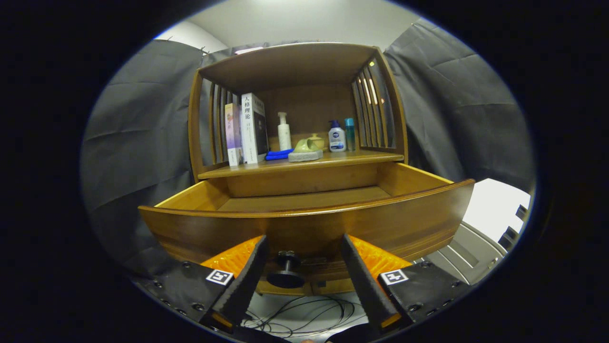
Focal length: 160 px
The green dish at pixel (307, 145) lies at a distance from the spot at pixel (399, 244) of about 30.7 centimeters.
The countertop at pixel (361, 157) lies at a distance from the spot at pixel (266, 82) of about 51.3 centimeters.
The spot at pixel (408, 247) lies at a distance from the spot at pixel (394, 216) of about 6.9 centimeters.
